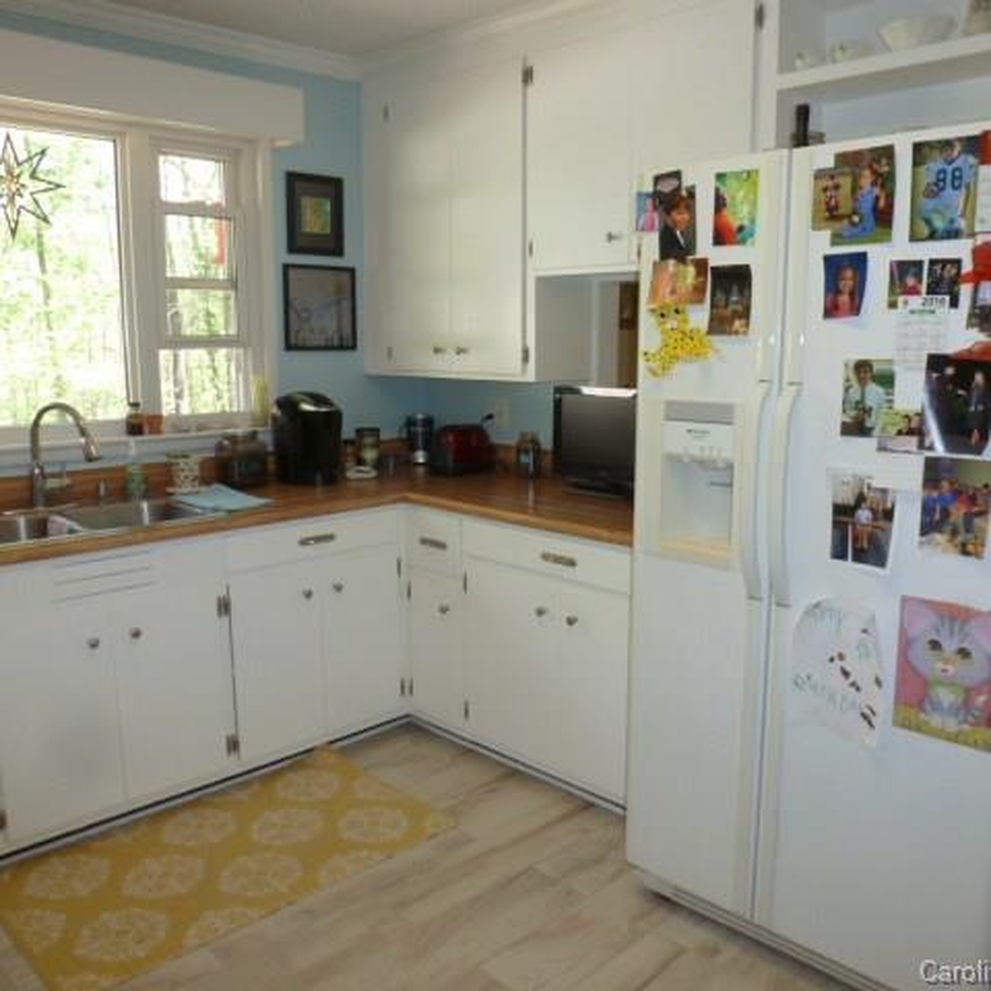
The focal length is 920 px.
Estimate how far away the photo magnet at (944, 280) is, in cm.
168.6
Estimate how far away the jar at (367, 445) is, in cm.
364.4
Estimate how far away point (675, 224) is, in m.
2.06
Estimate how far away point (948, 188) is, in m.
1.67
